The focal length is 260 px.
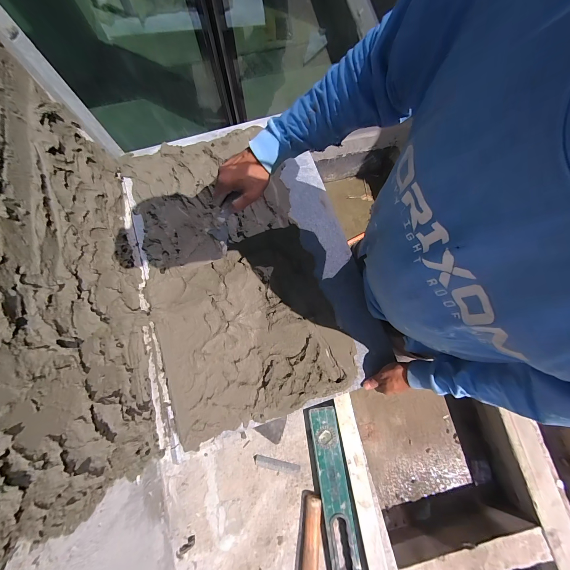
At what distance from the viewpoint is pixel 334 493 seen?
0.560 m

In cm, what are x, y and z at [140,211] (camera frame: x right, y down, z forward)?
(-37.8, -19.2, 68.2)

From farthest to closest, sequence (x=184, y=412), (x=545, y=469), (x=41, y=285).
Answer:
(x=545, y=469), (x=184, y=412), (x=41, y=285)

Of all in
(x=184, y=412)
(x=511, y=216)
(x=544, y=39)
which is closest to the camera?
(x=544, y=39)

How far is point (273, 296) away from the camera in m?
0.616

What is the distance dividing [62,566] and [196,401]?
0.277 meters

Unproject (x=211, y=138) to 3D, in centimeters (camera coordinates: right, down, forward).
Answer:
(-20.8, -41.6, 74.3)

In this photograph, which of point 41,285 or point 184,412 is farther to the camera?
point 184,412

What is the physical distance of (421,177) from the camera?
236 mm

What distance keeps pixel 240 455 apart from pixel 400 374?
0.399 metres

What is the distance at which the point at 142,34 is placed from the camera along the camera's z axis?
2.873 feet

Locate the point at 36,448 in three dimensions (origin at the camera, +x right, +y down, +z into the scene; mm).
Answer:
(-309, 204, 326)

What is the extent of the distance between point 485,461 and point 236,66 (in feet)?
7.752

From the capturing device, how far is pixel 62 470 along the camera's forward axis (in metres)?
0.340

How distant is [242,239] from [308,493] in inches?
23.79

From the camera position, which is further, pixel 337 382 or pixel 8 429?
pixel 337 382

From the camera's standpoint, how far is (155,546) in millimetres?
500

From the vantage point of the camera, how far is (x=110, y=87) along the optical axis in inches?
48.03

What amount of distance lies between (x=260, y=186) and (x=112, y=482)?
1.817ft

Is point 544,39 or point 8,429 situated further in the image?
point 8,429

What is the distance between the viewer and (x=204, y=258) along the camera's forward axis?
0.522m

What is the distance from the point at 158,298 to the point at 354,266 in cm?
48.4

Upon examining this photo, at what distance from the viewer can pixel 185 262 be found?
0.511m
